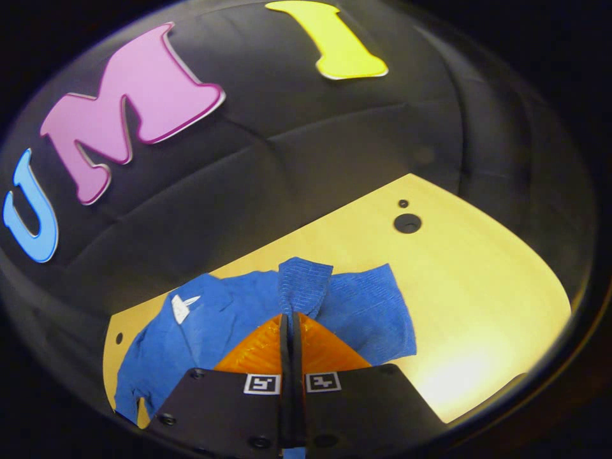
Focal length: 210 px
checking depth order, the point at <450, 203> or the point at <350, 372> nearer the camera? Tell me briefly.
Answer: The point at <350, 372>.
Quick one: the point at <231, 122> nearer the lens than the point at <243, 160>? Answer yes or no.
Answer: yes
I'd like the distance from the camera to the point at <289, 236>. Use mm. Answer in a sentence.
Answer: That's 441mm.
